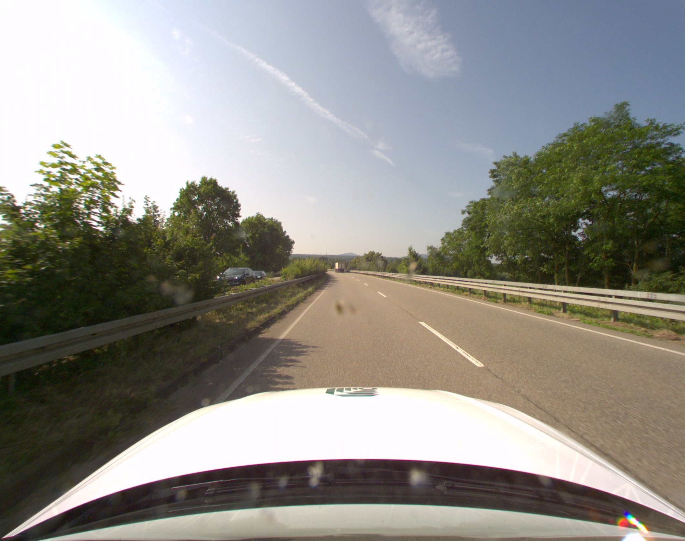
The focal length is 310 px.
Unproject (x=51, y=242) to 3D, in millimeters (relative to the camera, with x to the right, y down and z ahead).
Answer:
(-3282, -312, 3612)

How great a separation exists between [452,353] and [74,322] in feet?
18.0

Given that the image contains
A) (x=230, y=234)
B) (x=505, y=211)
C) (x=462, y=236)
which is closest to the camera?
(x=505, y=211)

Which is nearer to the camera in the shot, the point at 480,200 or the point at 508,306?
the point at 508,306

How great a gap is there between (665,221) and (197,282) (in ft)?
129

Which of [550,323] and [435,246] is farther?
[435,246]

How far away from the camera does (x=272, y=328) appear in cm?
846

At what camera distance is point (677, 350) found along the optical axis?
5453mm

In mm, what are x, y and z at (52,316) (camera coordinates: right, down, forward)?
(-3285, 509, 3626)

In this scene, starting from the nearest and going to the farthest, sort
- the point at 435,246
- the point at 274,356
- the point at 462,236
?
the point at 274,356 < the point at 462,236 < the point at 435,246

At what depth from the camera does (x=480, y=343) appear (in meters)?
6.18

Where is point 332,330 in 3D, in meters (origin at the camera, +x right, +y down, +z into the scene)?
(-0.24, 1.49, 7.94)

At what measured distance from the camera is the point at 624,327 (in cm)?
768

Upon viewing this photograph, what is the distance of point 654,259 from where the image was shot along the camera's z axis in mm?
24984

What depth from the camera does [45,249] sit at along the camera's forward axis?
11.7ft

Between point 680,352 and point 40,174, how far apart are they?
33.1ft

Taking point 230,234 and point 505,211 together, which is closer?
point 505,211

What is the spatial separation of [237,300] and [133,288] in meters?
4.91

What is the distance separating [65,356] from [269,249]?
7567 centimetres

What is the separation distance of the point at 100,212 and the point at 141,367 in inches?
91.1

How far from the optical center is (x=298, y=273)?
73.3 feet

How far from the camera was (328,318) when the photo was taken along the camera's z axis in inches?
390

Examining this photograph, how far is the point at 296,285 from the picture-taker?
2138 centimetres
